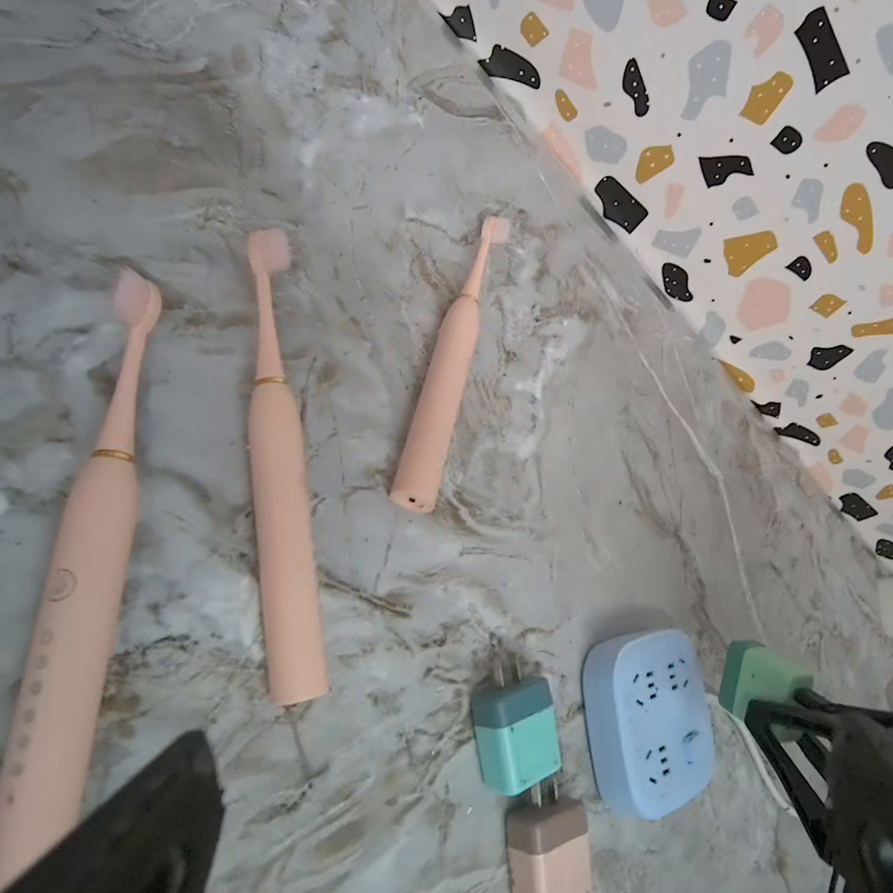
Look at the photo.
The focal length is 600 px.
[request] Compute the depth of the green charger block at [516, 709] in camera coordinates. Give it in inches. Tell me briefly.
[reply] In this image, the depth of the green charger block at [516, 709] is roughly 12.5 in.
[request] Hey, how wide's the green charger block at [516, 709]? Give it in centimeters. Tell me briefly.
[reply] The width of the green charger block at [516, 709] is 4.4 cm.
